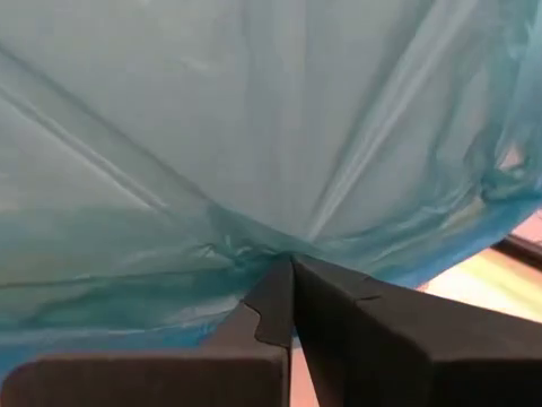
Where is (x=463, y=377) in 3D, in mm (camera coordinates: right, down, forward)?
(19, 17, 36)

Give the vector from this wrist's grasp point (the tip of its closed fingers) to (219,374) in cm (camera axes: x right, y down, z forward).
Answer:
(-1.1, -0.2, -7.4)

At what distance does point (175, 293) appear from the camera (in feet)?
0.40

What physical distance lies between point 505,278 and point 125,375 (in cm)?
44.5

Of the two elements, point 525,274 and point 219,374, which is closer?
point 219,374

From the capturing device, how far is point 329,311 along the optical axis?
0.07 metres

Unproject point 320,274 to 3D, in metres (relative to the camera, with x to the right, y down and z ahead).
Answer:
(0.012, 0.017, 0.087)

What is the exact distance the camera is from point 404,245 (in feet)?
0.47

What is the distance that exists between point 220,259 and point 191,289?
0.01 m

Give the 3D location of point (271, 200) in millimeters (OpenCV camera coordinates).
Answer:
(0, -1, 129)

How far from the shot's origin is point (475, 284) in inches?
15.13

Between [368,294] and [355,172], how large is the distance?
0.07 meters

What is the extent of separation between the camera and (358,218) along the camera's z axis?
13.7cm

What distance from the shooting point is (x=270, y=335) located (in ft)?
0.20

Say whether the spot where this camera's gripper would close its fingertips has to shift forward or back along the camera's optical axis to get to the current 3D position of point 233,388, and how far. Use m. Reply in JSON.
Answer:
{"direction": "back", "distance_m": 0.074}

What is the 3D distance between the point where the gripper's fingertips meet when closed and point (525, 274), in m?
0.40

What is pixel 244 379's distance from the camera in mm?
36

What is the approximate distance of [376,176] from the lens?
0.447 ft

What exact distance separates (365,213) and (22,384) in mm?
119

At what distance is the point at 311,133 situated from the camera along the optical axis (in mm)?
129

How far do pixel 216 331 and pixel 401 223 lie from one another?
0.10 m
